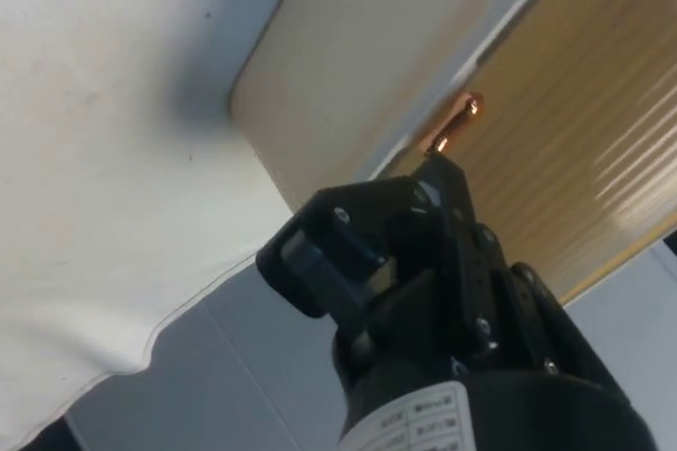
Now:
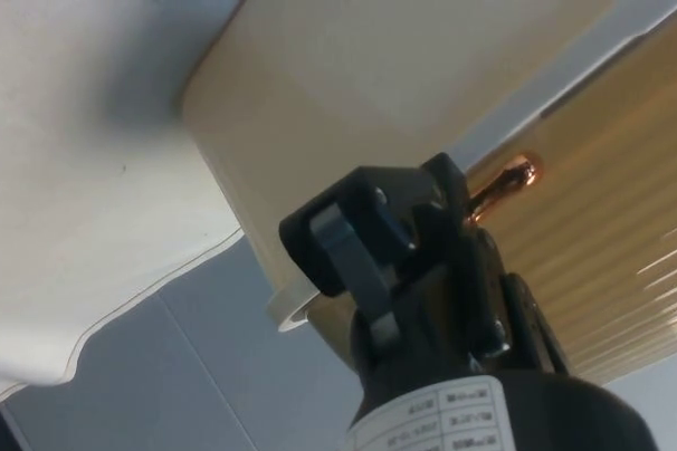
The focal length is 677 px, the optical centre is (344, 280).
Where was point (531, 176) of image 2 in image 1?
[474, 107]
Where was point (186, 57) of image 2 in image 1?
[234, 63]
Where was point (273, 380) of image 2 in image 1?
[325, 397]
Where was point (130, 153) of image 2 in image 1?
[194, 145]
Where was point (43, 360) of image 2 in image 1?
[124, 346]
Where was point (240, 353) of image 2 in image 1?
[294, 373]
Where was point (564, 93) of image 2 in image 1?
[489, 46]
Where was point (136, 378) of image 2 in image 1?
[200, 401]
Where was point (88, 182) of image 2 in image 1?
[164, 169]
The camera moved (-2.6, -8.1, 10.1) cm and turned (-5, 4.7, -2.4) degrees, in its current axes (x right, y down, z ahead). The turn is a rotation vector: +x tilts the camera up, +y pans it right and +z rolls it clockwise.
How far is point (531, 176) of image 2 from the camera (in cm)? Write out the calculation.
Match in image 1: (474, 107)
Lens distortion: small
Corrected for the turn = (474, 107) rotated by (5, -4.7, 2.4) degrees = (428, 50)
Parallax in y = 50 − 176 = -126 px
Pixels from centre = 50 − 280 = -230 px
Depth = (focal length × move down − pixels from centre × move ahead) ÷ parallax = (677 × (-8.1) − (-230) × 10.1) ÷ (-126) = (-5483.7 − (-2323)) ÷ (-126) = -3160.7 ÷ (-126) = 25.1 cm
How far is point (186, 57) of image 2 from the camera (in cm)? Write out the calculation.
Match in image 1: (234, 63)
Lens distortion: small
Corrected for the turn = (234, 63) rotated by (5, -4.7, 2.4) degrees = (182, -14)
Parallax in y = -14 − 57 = -71 px
Pixels from centre = -14 − 280 = -294 px
Depth = (focal length × move down − pixels from centre × move ahead) ÷ parallax = (677 × (-8.1) − (-294) × 10.1) ÷ (-71) = (-5483.7 − (-2969.4)) ÷ (-71) = -2514.3 ÷ (-71) = 35.4 cm
